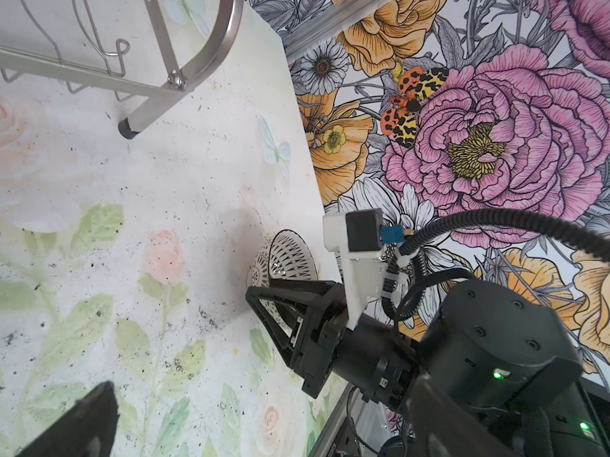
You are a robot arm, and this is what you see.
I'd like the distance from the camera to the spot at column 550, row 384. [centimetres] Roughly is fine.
Around 19 cm.
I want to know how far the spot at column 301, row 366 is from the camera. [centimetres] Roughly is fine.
Around 26 cm.
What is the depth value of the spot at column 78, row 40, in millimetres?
Around 233 mm.
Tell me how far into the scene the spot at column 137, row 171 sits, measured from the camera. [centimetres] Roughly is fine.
Around 26 cm.
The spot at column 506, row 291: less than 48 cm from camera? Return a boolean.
True
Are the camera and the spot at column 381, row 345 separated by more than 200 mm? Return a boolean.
True
